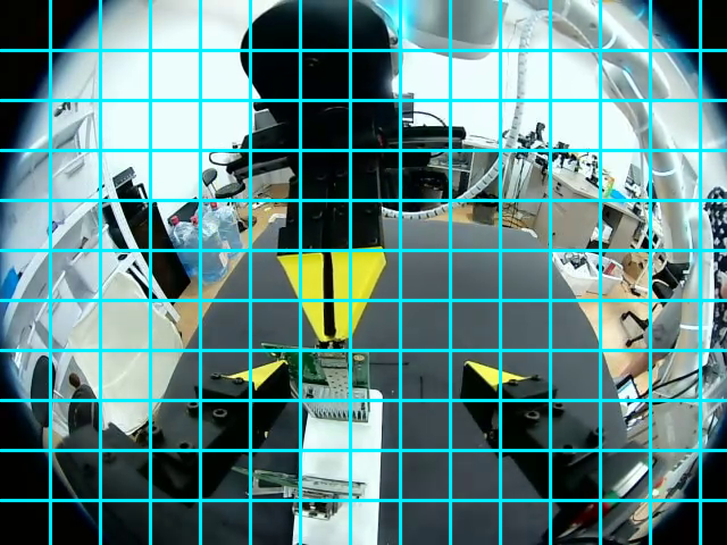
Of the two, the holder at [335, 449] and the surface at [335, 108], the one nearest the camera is the surface at [335, 108].
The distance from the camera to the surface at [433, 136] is 10.9 cm.
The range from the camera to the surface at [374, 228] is 9.9 cm.
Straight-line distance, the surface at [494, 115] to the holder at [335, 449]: 302.1 cm.
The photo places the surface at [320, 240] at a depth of 10.1 cm.
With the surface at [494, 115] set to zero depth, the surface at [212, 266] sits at -52.2 cm.
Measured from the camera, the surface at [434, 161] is 224.9 cm away.
